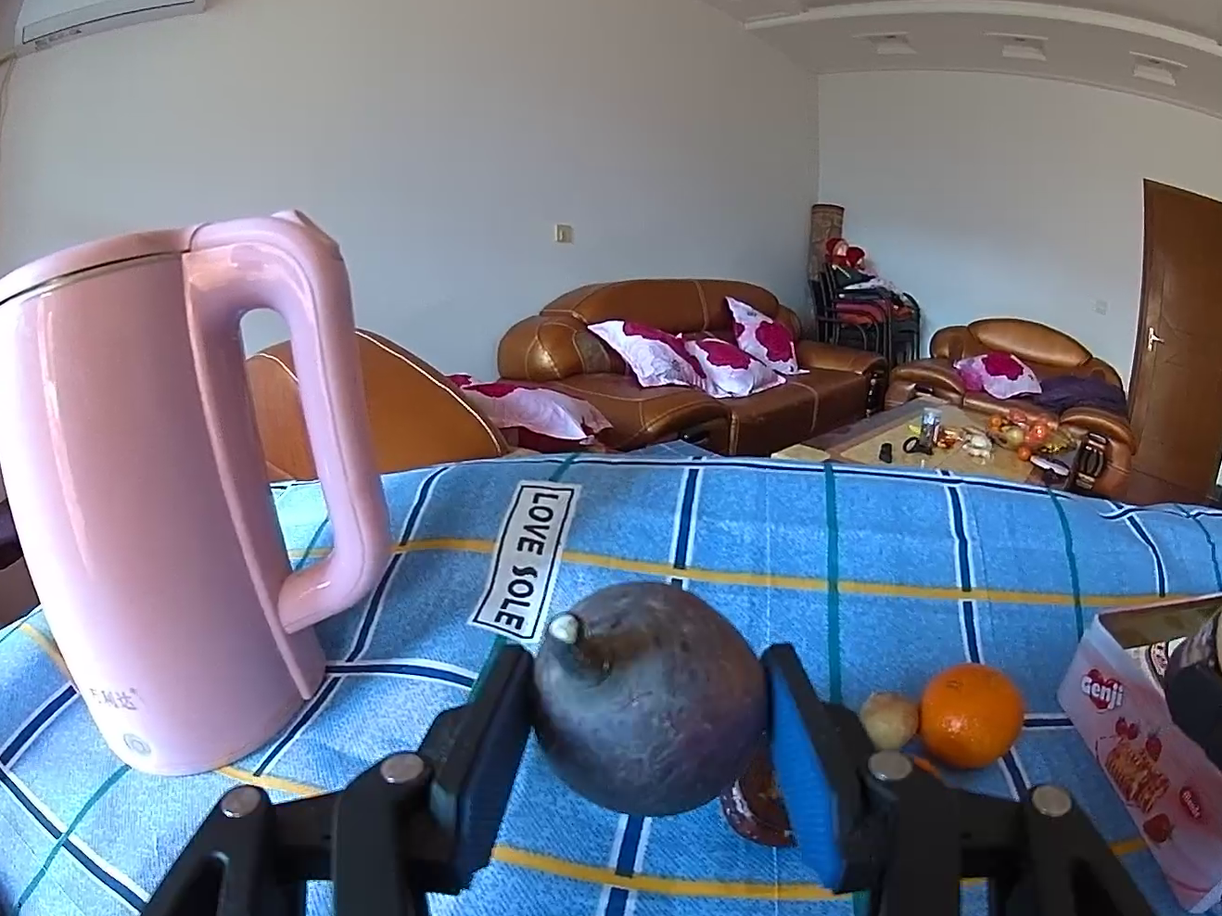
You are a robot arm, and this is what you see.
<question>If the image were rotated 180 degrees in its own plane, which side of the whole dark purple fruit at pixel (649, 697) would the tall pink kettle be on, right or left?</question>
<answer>Right.</answer>
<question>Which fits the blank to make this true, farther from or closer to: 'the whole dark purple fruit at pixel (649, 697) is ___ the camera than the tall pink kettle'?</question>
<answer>Closer to.</answer>
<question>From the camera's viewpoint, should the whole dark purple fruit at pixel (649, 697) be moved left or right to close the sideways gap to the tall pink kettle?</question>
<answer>Left.</answer>
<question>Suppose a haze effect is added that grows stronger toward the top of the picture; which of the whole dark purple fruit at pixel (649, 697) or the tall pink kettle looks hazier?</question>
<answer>The tall pink kettle.</answer>
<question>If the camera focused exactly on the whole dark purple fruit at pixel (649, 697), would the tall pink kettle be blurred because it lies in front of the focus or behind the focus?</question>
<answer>Behind the focus.</answer>
